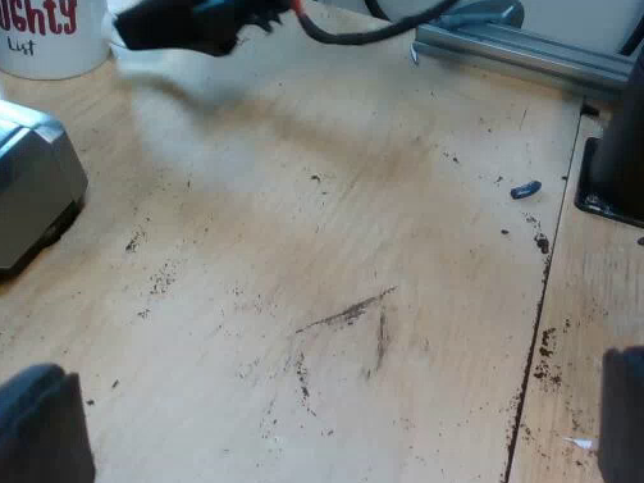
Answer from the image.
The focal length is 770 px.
In terms of distance from the camera, does pixel [493, 87] exceed pixel [144, 135]? (yes/no)
yes
Please identify which of pixel [480, 434] and pixel [232, 222] is nearest the camera. Tell me briefly.
Should be pixel [480, 434].
Looking at this photo, is pixel [305, 87] or pixel [575, 318] farther from where the picture was taken? Tell me briefly.
Pixel [305, 87] is farther.
Compute the depth of pixel [625, 472] in camera coordinates. Tell me briefly.
Looks like 11.1 centimeters.
